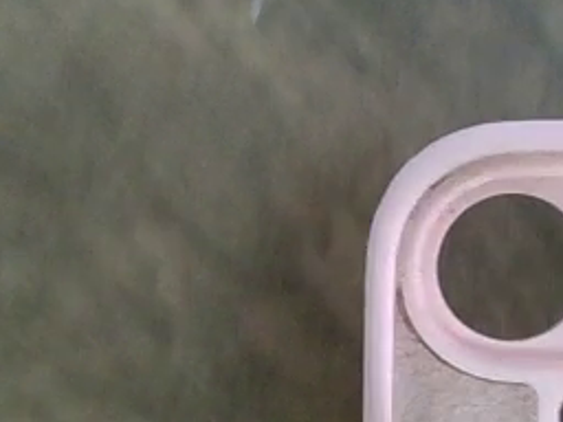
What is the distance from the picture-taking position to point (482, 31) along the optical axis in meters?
0.108

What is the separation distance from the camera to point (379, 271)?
10.0cm

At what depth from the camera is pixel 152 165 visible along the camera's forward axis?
0.096 m

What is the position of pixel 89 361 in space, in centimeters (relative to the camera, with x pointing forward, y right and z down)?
(9.5, -2.1, 1.6)

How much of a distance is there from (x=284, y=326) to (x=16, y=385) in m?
0.030

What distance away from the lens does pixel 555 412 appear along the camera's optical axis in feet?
0.326

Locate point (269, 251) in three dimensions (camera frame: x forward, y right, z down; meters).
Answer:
(0.101, -0.001, 0.005)

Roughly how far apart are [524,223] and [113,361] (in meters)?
0.052

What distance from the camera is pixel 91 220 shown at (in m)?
0.095

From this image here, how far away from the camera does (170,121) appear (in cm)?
9.7

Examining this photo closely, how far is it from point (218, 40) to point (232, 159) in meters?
0.013

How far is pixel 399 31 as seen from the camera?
0.343ft

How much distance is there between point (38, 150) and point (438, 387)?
0.052 meters

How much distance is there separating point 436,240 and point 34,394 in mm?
49

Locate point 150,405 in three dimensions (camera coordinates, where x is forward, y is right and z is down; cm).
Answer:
(9.7, -1.5, 2.2)

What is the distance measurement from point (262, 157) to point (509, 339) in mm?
38

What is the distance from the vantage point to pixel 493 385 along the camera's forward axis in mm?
100

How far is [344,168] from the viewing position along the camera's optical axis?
0.103 m
